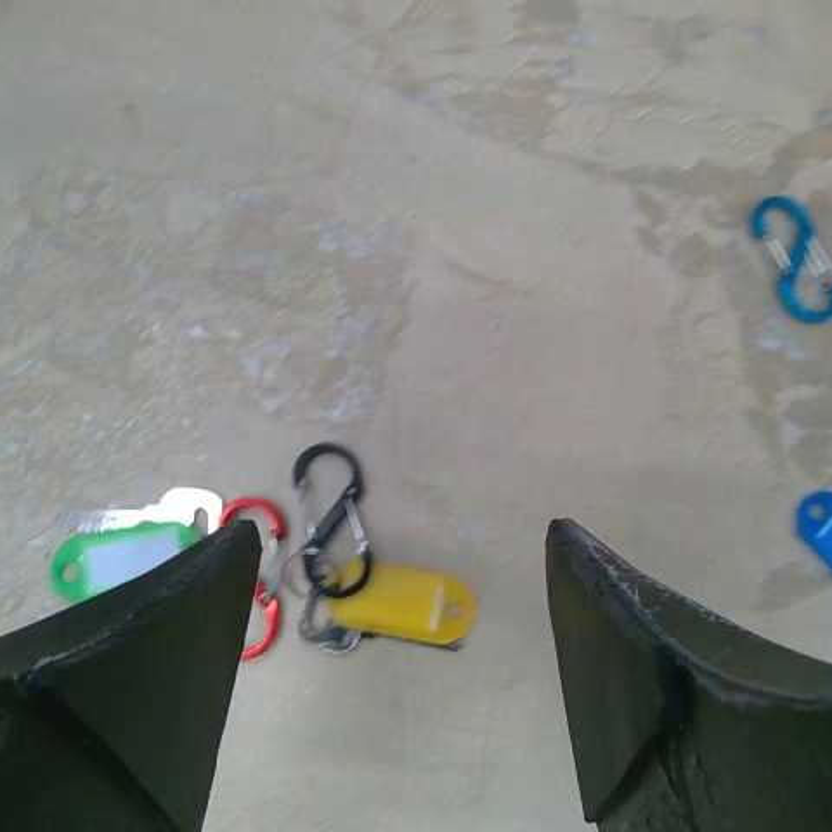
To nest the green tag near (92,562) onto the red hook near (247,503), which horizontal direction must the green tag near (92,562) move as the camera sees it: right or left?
Right.

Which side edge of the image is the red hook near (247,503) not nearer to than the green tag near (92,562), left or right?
Left.

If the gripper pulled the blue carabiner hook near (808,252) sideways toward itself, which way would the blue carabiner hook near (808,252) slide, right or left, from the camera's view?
Left.

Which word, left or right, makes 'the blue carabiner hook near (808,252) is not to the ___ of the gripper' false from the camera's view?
Right.

